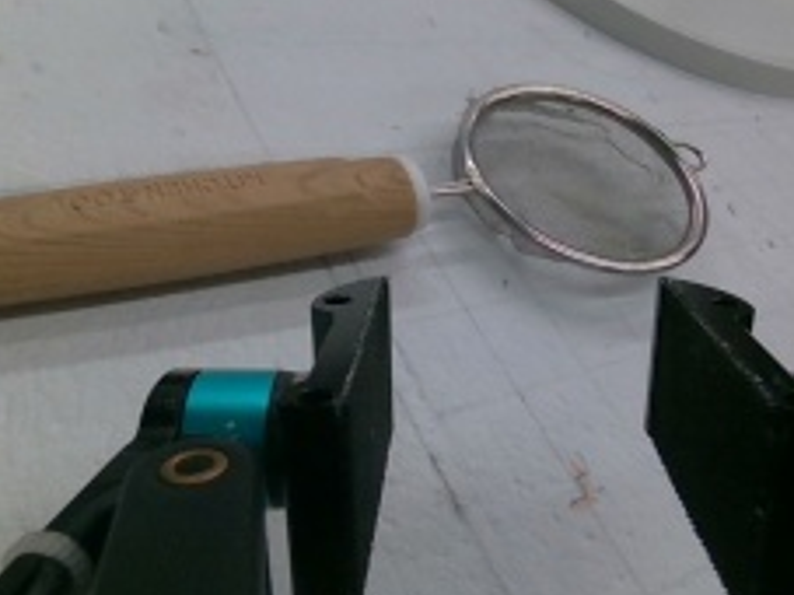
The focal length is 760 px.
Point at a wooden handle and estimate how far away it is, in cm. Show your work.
Location: (110, 236)
Edge pixels: (57, 190), (71, 294)
Span in pixels = √((71 - 57)² + (294 - 190)²) = 105 px
Physical span ≈ 1.9 cm
Depth = focal length × physical span / span in pixels = 760 × 1.9 / 105 = 13.8 cm
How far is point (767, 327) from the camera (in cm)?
20.3
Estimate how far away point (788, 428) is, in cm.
7.1
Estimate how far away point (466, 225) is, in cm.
19.4
